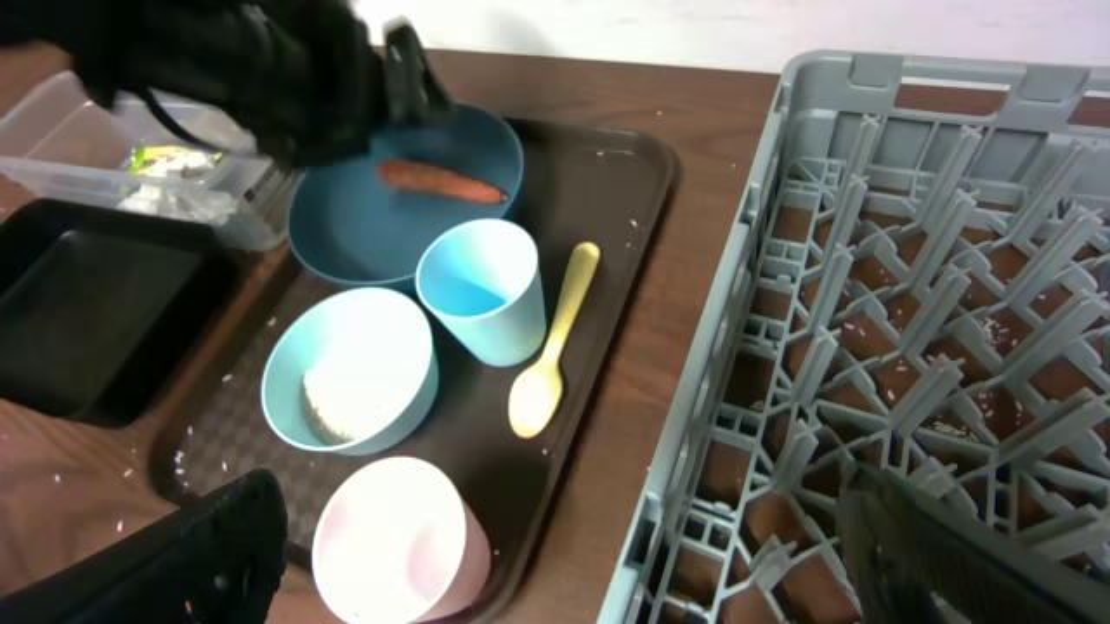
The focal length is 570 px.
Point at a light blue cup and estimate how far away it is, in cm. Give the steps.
Pixel: (479, 292)
Endpoints: (442, 236), (544, 337)
Apparent span = √((544 - 442)² + (337 - 236)²) = 144 px
True span ≈ 9.6 cm
Depth = focal length × true span / apparent span = 570 × 9.6 / 144 = 38.0 cm
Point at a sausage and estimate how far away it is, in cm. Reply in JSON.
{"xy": [410, 175], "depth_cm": 49.2}
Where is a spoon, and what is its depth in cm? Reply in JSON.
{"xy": [538, 387], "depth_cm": 38.0}
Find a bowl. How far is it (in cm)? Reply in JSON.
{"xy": [359, 337], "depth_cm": 41.1}
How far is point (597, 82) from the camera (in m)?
0.56
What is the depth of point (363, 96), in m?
0.33
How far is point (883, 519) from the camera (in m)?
0.08
